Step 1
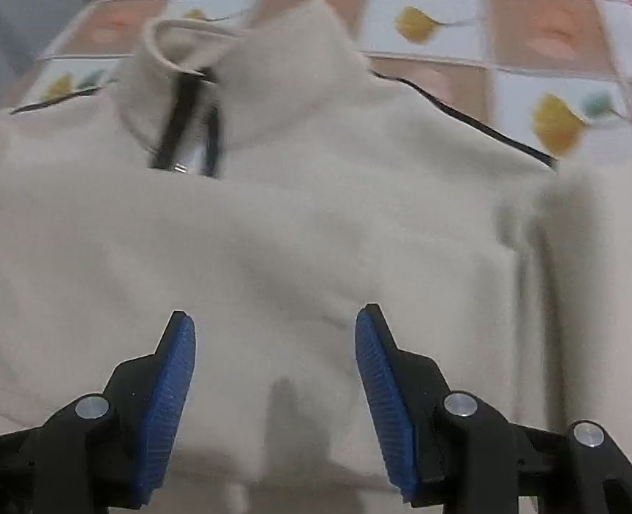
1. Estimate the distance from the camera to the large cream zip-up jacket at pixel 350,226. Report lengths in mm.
approx. 206 mm
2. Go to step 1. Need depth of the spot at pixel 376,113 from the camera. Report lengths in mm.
approx. 238 mm
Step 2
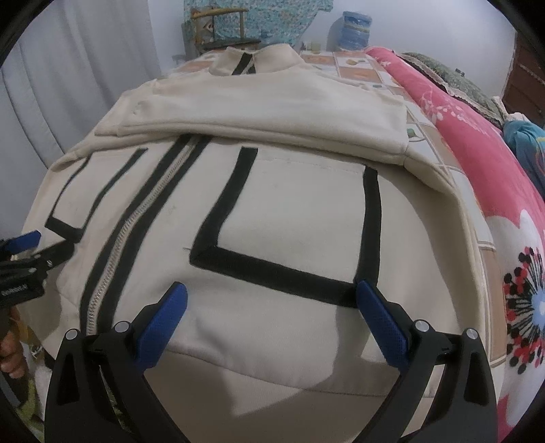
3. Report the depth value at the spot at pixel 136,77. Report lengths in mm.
approx. 1117 mm
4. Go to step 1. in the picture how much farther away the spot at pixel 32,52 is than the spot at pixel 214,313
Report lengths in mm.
approx. 1001 mm
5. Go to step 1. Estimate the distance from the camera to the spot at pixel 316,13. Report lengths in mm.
approx. 231 mm
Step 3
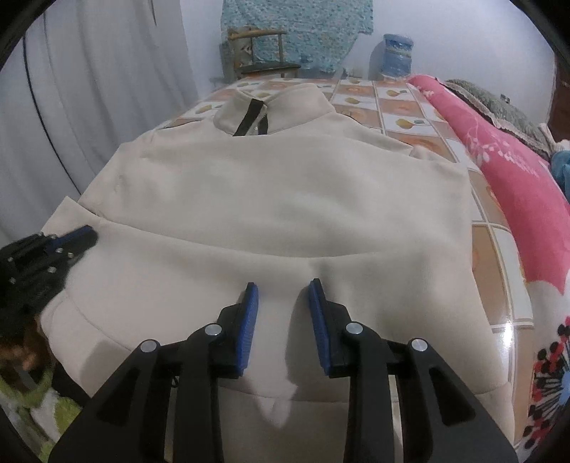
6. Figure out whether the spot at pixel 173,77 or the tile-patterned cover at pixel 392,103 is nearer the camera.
the tile-patterned cover at pixel 392,103
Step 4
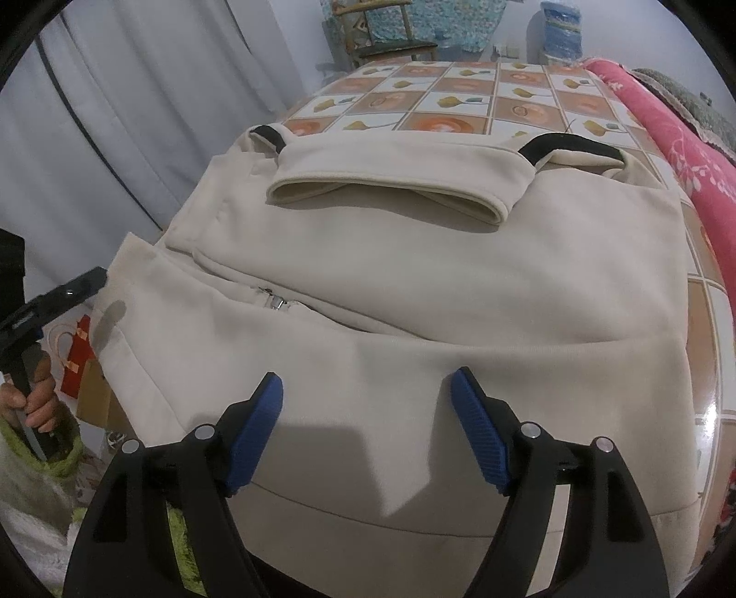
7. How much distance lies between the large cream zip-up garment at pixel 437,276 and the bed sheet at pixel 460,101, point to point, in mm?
approx. 310 mm
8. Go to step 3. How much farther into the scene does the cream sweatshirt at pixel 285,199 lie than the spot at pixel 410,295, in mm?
approx. 63 mm
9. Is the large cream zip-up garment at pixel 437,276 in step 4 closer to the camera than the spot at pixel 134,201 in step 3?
yes
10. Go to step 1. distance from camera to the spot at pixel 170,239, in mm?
approx. 226 mm
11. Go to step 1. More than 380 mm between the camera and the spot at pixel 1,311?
no
